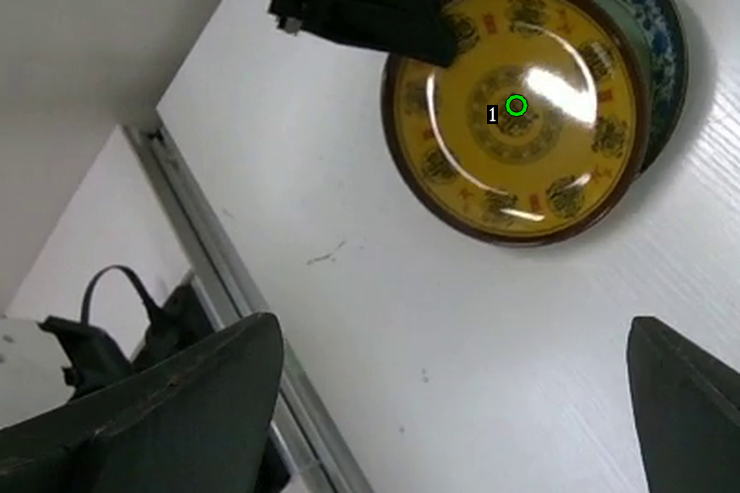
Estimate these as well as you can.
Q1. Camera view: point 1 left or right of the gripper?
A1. right

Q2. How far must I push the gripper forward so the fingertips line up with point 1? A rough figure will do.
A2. about 24 centimetres

